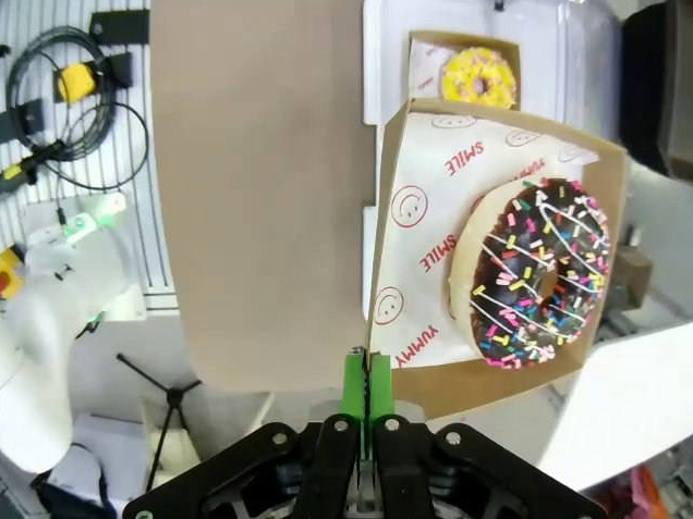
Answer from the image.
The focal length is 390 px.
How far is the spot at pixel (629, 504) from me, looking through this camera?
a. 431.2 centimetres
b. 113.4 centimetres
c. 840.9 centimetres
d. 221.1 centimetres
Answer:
d. 221.1 centimetres
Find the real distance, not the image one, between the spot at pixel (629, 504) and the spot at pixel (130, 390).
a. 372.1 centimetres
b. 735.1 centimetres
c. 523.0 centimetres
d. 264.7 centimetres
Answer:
a. 372.1 centimetres
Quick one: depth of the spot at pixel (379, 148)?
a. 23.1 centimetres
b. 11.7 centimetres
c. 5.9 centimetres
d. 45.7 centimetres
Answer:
d. 45.7 centimetres
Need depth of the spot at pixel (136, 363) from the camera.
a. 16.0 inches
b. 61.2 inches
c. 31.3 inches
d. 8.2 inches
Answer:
b. 61.2 inches
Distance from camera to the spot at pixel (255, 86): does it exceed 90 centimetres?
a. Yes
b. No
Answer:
b. No
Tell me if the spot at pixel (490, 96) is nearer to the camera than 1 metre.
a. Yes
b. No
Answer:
a. Yes
